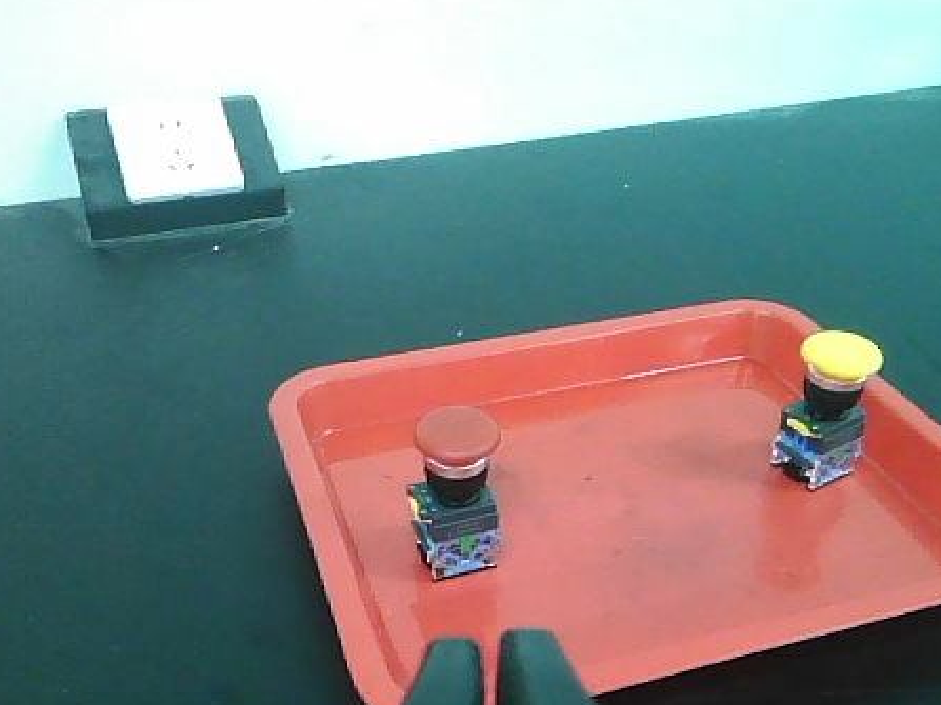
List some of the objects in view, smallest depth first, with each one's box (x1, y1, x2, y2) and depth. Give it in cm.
1. red push button: [415, 406, 501, 471]; 45.4 cm
2. yellow push button: [800, 330, 884, 383]; 51.8 cm
3. black block: [67, 95, 288, 244]; 76.9 cm
4. white electrical outlet: [107, 99, 244, 202]; 79.5 cm

